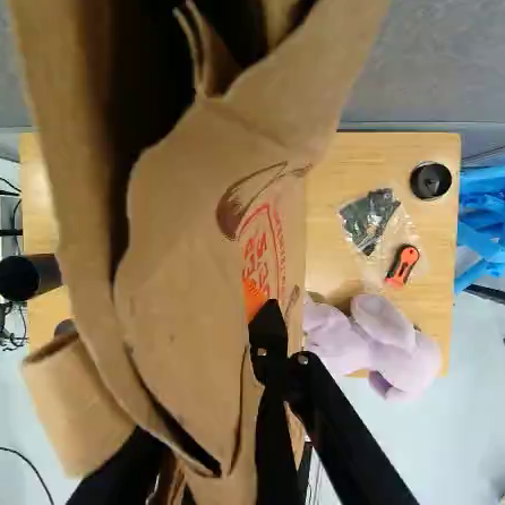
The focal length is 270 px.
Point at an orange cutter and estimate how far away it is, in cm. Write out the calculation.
Location: (408, 255)
Endpoints: (393, 285), (412, 246)
Span in pixels = √((412 − 393)² + (285 − 246)²) = 43 px
Physical span ≈ 10.4 cm
Depth = focal length × physical span ÷ span in pixels = 270 × 10.4 ÷ 43 = 65.3 cm
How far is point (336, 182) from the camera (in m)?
0.64
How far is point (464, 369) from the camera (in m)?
1.38
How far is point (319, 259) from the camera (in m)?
0.66
